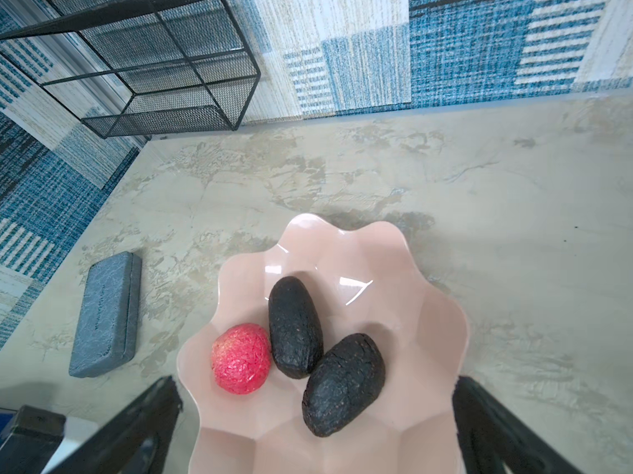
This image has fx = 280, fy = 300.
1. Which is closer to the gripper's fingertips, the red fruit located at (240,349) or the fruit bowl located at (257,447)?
red fruit
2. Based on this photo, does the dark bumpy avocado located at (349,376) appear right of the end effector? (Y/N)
Y
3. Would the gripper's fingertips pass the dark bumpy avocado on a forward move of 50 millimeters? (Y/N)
N
